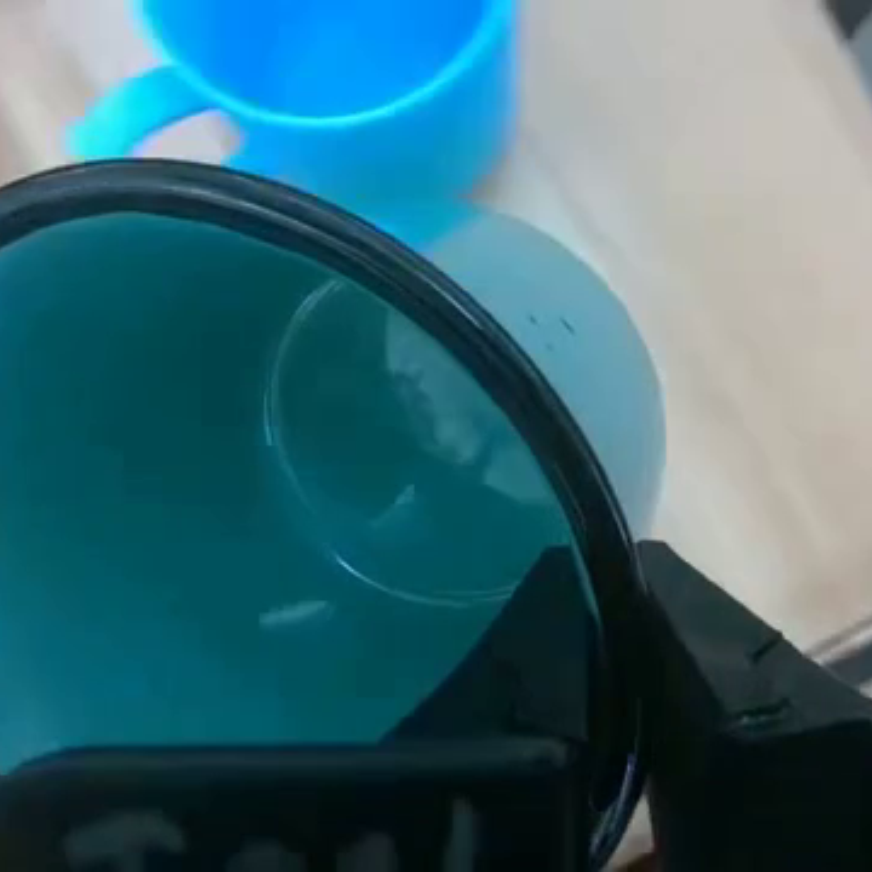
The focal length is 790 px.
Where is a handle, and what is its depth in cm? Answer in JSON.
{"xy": [153, 100], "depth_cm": 17.9}
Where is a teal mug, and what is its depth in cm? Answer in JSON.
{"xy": [245, 420], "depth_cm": 17.1}
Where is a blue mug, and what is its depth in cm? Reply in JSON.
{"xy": [357, 85], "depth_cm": 26.4}
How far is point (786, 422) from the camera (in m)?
0.26
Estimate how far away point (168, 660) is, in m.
0.15
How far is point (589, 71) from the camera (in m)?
0.26
